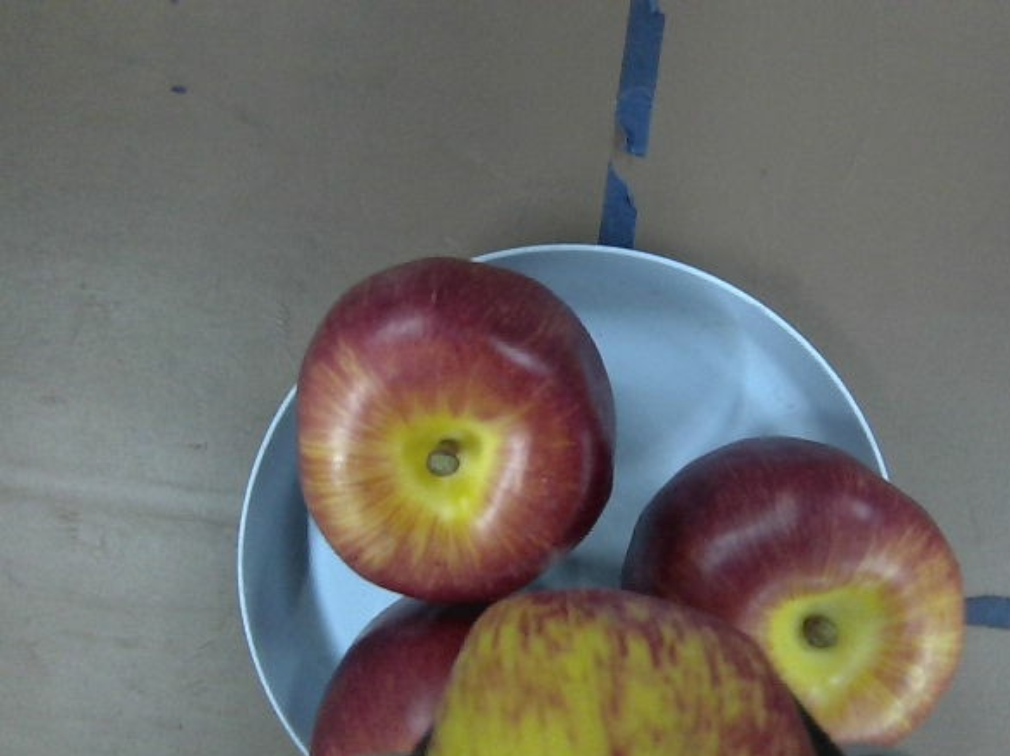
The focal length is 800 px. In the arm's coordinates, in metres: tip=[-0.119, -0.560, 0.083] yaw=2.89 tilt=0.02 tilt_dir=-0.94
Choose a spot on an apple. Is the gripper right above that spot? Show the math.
Apple: pixel (777, 535)
Spot straight below the gripper: (602, 590)
Offset right in the picture ≈ 0.036 m
Offset up in the picture ≈ 0.032 m
Picture right, in the arm's axes = (cos(yaw), sin(yaw)) = (cos(2.89), sin(2.89)) = (-0.969, 0.249)
Picture up, in the arm's axes = (-sin(yaw), cos(yaw)) = (-0.249, -0.969)
Move = offset right · picture right + offset up · picture up = 0.036 · (-0.969, 0.249) + 0.032 · (-0.249, -0.969) = (-0.043, -0.022) m
Target = tip + move = (-0.119, -0.560) + (-0.043, -0.022) = (-0.162, -0.582) m
Length of the move = √((-0.043)² + (-0.022)²) = 0.048 m
Lined up (within 0.02 m)? 0.048 ≥ 0.02, so no
